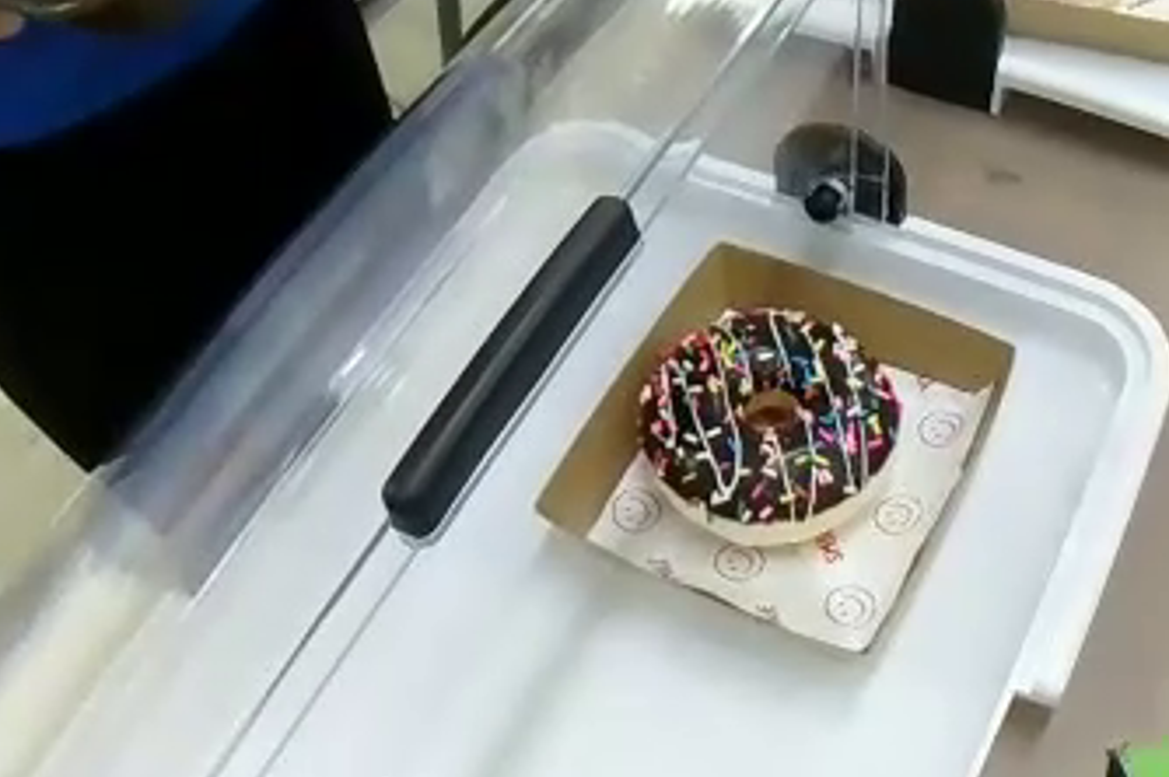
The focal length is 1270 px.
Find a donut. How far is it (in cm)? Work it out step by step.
Pixel: (764, 414)
Endpoints: (681, 510), (852, 339)
Span in pixels = √((852 − 681)² + (510 − 339)²) = 242 px
Actual span ≈ 9.0 cm
Depth = focal length × actual span / span in pixels = 1270 × 9.0 / 242 = 47.2 cm
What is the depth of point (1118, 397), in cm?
47.2
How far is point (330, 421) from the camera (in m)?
0.288
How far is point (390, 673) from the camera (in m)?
0.439
